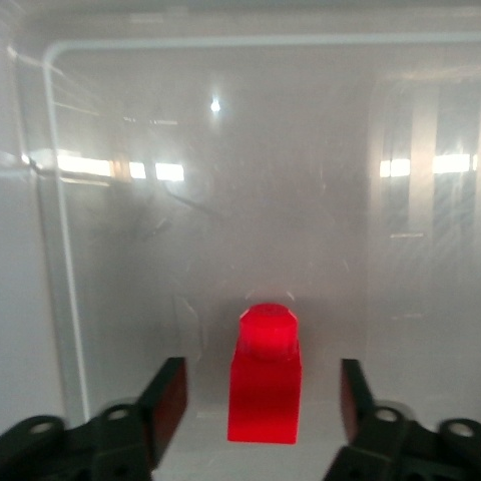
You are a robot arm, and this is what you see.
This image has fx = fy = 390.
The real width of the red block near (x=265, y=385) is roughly 1 inch.
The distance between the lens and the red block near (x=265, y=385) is 6 inches.
